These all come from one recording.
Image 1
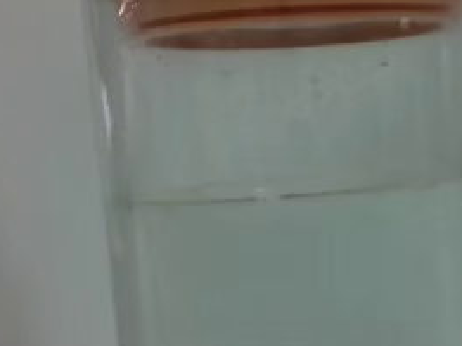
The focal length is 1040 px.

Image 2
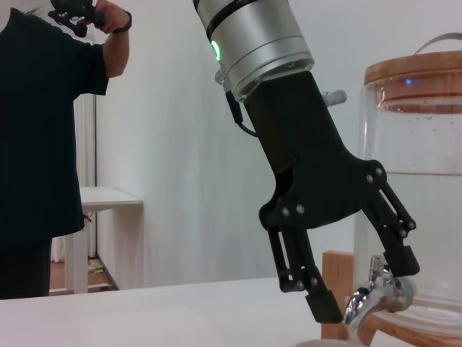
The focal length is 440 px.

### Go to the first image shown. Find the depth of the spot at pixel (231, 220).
Around 14.4 inches.

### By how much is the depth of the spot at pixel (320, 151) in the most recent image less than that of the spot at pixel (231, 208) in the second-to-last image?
3.1 inches.

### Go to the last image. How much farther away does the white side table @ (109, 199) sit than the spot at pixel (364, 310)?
Around 70.7 inches.

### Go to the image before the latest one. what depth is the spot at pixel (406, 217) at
Around 14.3 inches.

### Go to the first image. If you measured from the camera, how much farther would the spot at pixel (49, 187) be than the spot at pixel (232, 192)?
Around 20.0 inches.

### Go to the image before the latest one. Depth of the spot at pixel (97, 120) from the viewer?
Around 16.0 inches.

